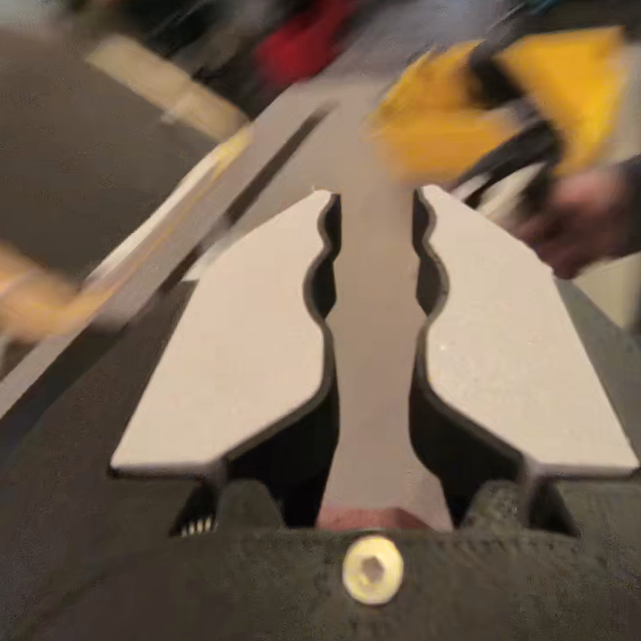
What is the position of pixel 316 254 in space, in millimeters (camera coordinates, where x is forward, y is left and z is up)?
(99, 0, 15)

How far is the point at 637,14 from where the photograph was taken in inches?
80.18

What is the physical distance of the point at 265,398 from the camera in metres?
0.075

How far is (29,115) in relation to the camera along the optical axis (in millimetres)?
534

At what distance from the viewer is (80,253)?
49.3 cm

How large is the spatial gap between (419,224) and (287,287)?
40 millimetres

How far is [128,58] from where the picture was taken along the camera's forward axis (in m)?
0.599

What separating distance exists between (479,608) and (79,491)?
4.8 centimetres

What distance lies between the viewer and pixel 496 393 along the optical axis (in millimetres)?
72

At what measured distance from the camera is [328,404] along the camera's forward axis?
0.250 ft

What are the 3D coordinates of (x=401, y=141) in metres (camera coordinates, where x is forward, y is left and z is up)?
(0.639, -0.116, 0.256)

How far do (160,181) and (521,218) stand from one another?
40.0 centimetres

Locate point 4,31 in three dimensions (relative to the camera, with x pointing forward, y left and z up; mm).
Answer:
(588, 385, 360)

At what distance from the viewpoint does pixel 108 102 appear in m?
0.567

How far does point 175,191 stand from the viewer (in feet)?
1.758
